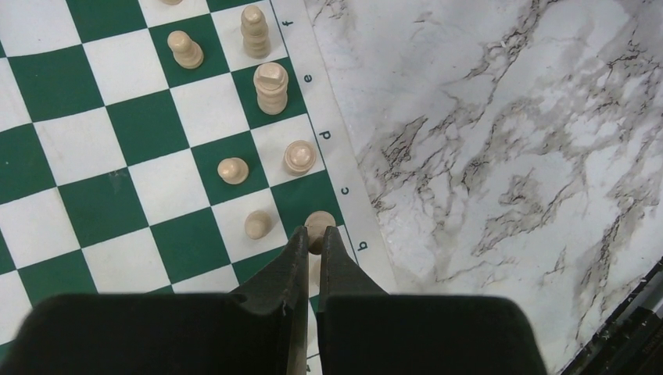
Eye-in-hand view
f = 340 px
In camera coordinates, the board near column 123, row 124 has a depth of 19 centimeters.
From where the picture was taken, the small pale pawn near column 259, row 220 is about 20 centimeters away.
